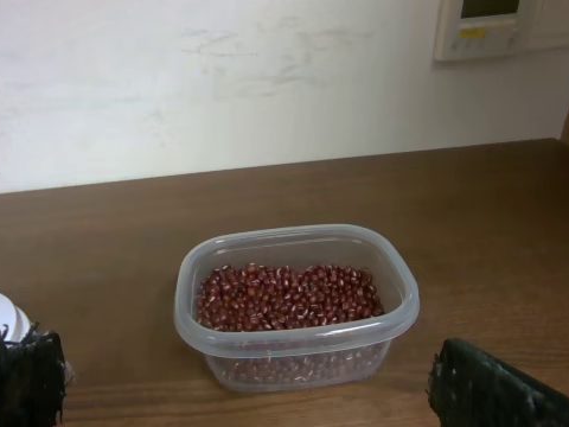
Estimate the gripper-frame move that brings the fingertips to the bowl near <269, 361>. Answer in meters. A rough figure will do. 0.01 m right, then 0.11 m down, then 0.11 m forward
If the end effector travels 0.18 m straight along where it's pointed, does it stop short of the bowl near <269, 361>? Nope
